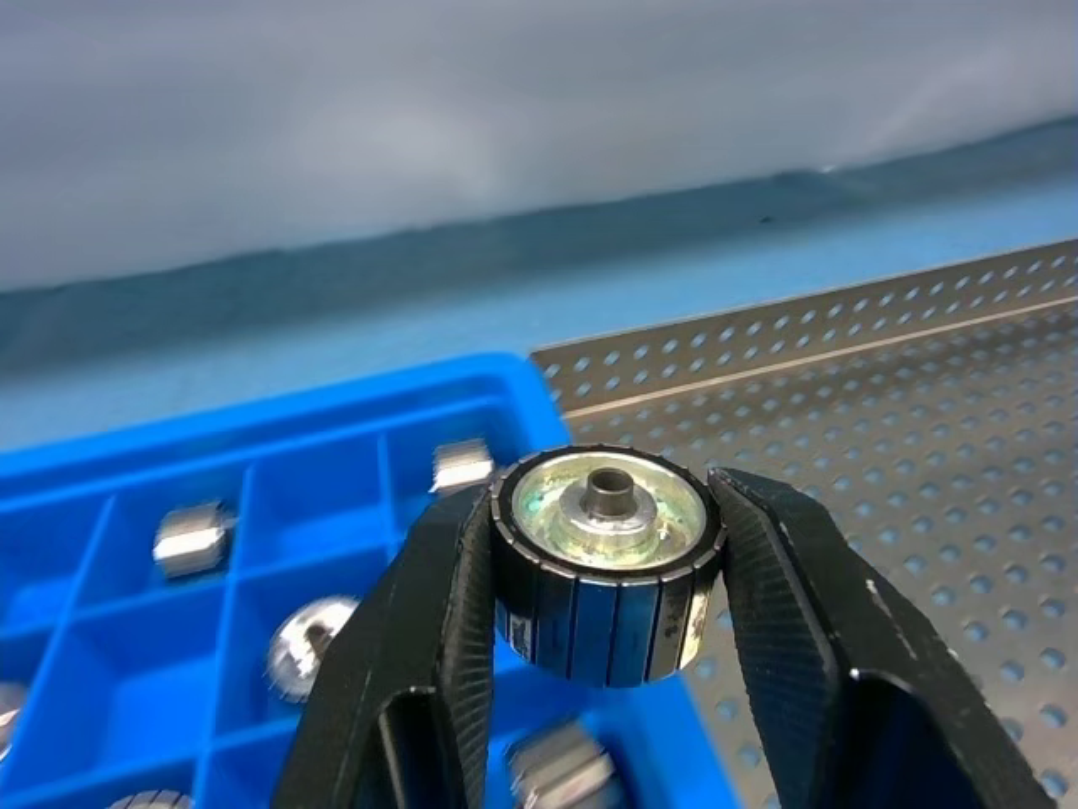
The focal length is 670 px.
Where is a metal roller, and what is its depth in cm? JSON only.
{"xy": [608, 538], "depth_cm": 8.8}
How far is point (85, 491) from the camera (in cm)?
26.9
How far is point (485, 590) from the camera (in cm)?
8.5
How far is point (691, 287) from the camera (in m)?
0.454
